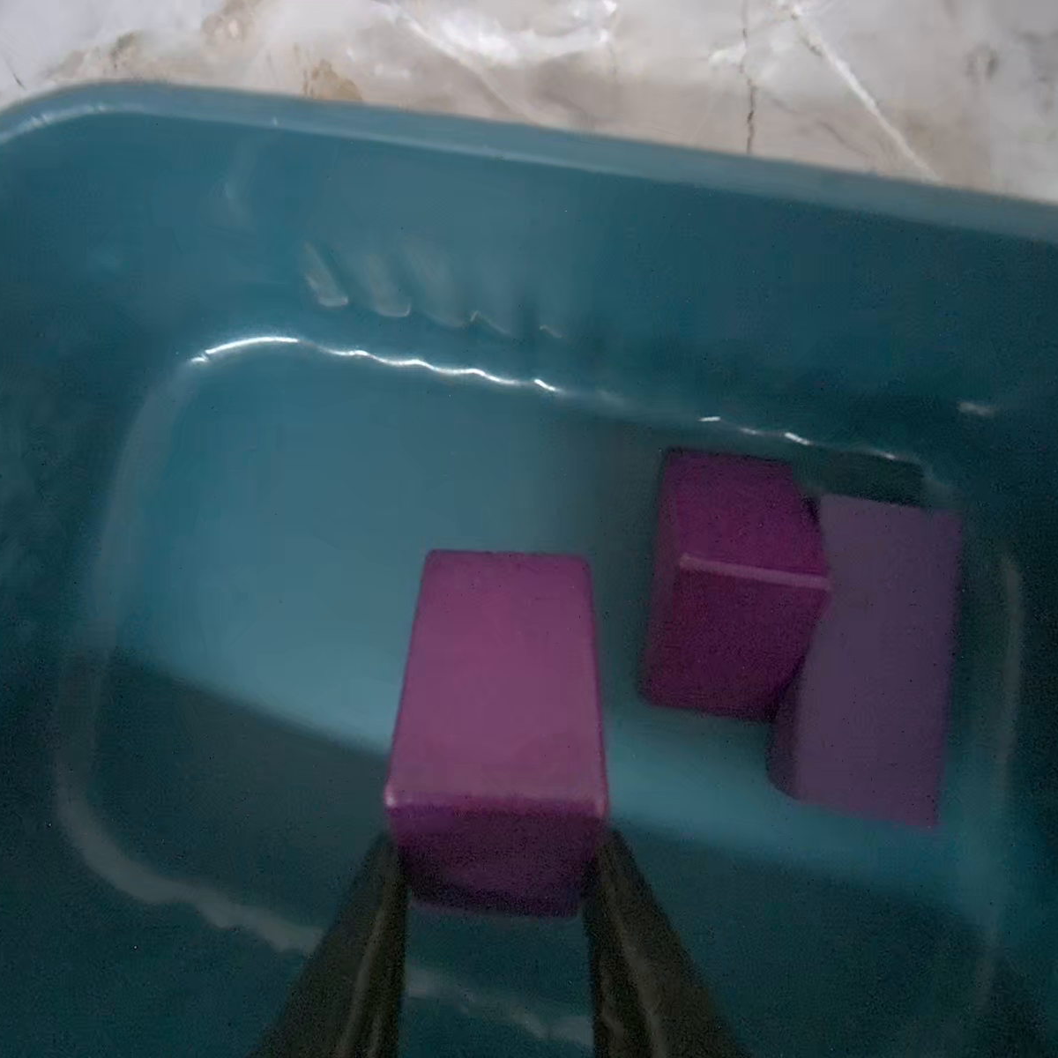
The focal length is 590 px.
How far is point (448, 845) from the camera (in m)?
0.08
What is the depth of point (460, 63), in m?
0.17
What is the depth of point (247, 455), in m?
0.16
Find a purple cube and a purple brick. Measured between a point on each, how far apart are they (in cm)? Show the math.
Purple cube: at (495, 773), depth ≈ 8.2 cm
Purple brick: at (860, 725), depth ≈ 11.9 cm
Offset across the image ≈ 7.3 cm
Depth offset = 11.9 - 8.2 = 3.7 cm
Distance = √(offset across the image² + depth offset²) = √(7.3² + 3.7²) = 8.2 cm
